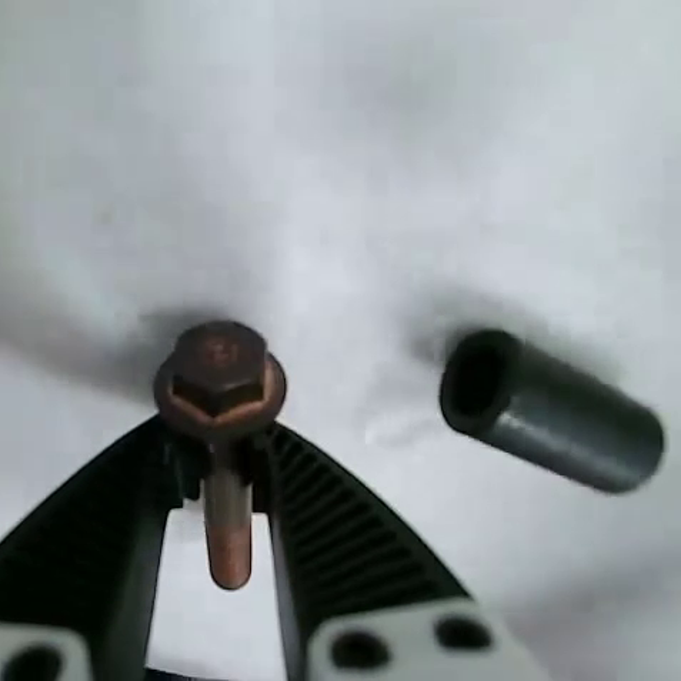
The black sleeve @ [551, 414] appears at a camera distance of 4.9 in.
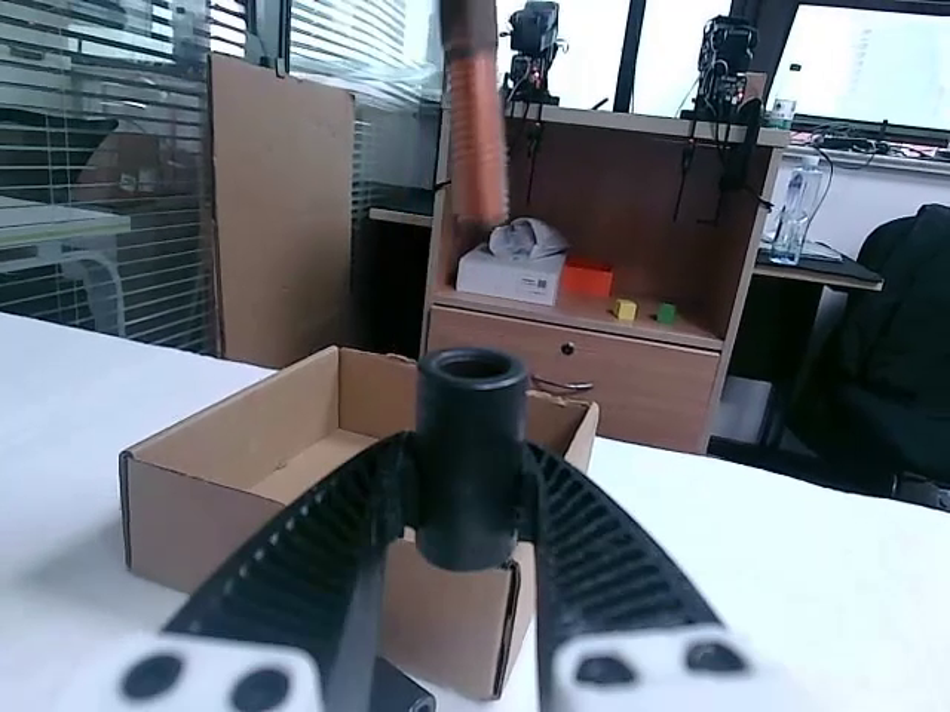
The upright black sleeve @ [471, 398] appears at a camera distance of 4.8 in.
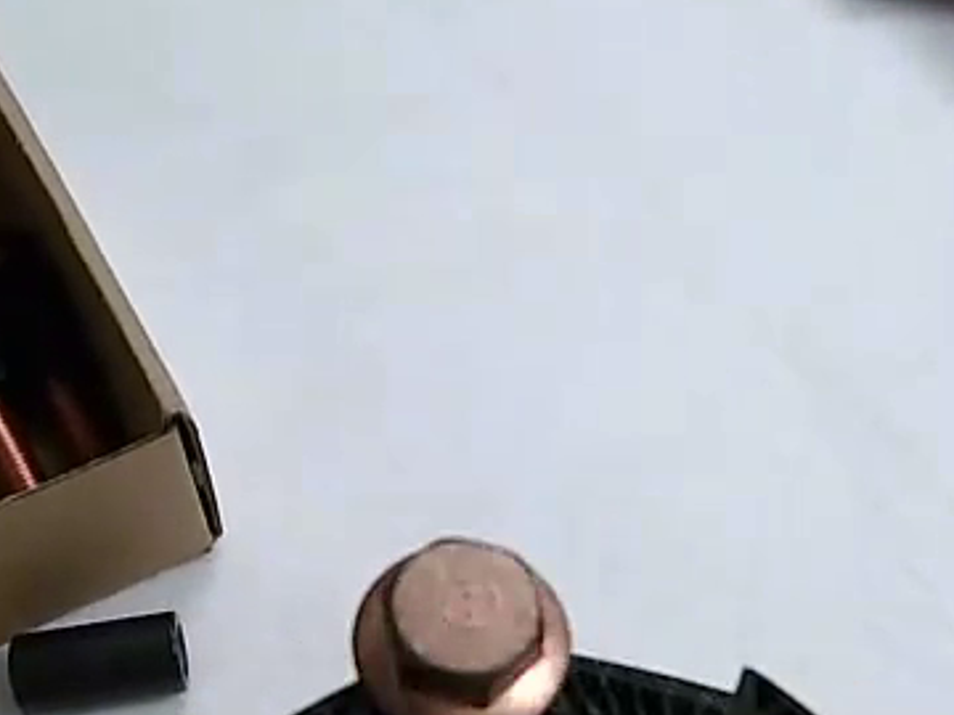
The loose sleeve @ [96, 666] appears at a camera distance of 10.3 in.
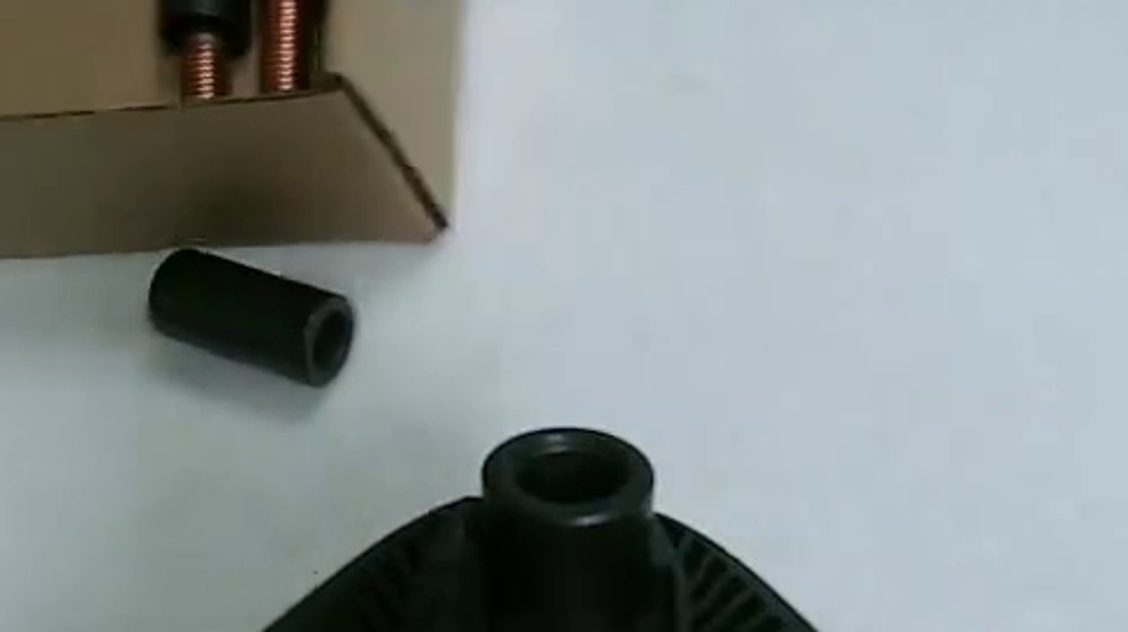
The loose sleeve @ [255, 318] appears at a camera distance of 7.5 in.
